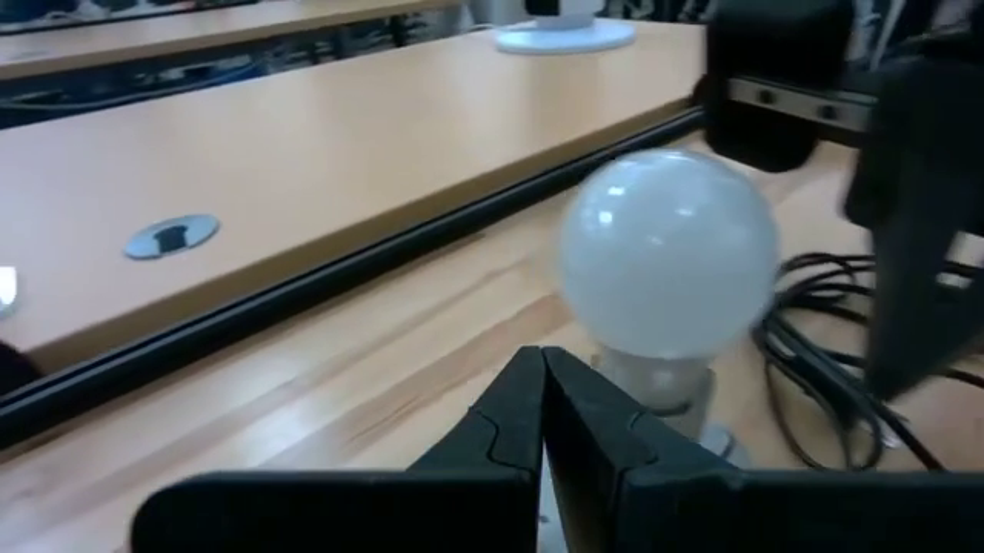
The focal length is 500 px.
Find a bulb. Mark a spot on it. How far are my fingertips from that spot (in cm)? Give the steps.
Where the fingertips would meet: pixel (542, 368), depth: about 11.0 cm
Bulb: pixel (668, 231), depth: about 11.5 cm
Ahead = object depth - fingertip depth = 11.5 - 11.0 = 0.5 cm
Right of the fingertips: about 2.9 cm
Down from the fingertips: about -3.1 cm
Distance = sqrt(ahead^2 + right^2 + down^2) = sqrt(0.5^2 + 2.9^2 + (-3.1)^2) = 4.3 cm
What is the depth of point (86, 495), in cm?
23.2
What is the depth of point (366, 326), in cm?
32.1
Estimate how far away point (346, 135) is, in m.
0.625
